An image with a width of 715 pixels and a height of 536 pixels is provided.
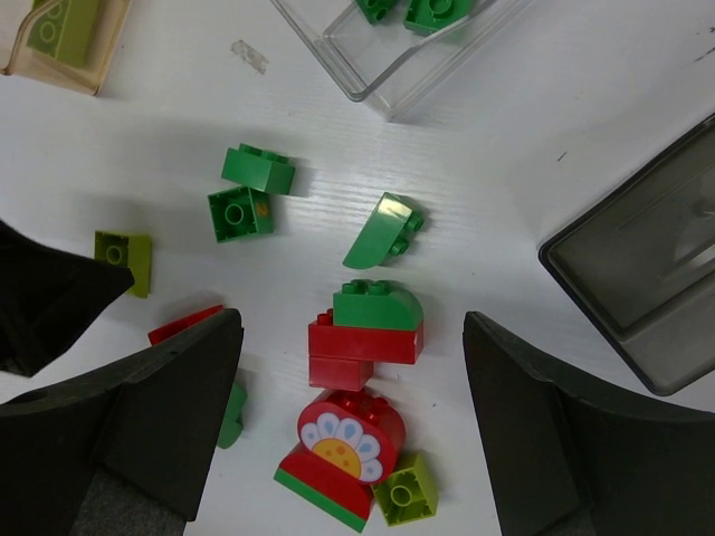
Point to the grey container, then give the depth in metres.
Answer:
[648, 279], 0.233 metres

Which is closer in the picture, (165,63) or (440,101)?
(440,101)

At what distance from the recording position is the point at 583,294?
241 mm

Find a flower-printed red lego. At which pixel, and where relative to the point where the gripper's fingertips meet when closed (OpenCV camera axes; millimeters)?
(341, 447), offset (-10, 89, 110)

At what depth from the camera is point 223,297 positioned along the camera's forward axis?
0.308 meters

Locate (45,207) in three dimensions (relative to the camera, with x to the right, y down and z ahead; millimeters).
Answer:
(-257, -46, 346)

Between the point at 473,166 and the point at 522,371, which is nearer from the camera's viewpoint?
the point at 522,371

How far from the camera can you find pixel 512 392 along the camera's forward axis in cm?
9.8

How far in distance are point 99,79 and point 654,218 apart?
377 mm

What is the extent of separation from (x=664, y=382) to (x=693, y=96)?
0.494 ft

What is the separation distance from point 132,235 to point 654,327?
0.333 metres

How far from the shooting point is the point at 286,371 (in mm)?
300

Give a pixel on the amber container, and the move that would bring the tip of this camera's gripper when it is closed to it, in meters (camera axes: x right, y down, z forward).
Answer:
[34, 61], offset (-0.205, -0.148, 0.126)

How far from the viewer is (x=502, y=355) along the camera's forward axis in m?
0.105

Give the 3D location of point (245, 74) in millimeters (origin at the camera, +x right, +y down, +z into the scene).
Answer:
(-81, -126, 288)

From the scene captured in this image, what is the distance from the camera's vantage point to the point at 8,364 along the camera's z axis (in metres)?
0.215

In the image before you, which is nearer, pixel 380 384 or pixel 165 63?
pixel 380 384

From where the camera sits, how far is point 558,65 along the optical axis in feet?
0.777

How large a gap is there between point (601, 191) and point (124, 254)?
0.306 m

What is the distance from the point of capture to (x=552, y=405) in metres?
0.077
